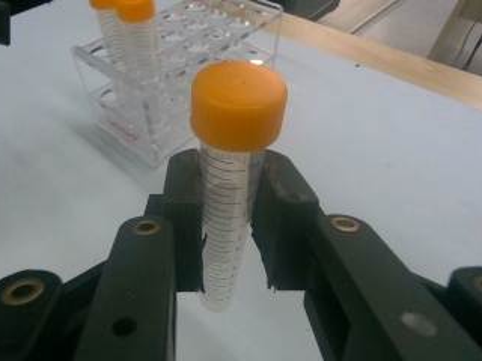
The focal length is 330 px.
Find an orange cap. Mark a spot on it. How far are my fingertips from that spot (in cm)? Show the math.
Where the fingertips would meet: pixel (228, 205), depth ≈ 11.2 cm
Orange cap: pixel (235, 106), depth ≈ 6.0 cm
Ahead = object depth − fingertip depth = 6.0 − 11.2 = -5.2 cm
Right of the fingertips ≈ -0.3 cm
Down from the fingertips ≈ -2.2 cm
Total distance = √(ahead² + right² + down²) = √((-5.2)² + (-0.3)² + (-2.2)²) = 5.7 cm
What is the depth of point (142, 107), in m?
0.213
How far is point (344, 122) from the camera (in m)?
0.286
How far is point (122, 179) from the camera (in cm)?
25.0
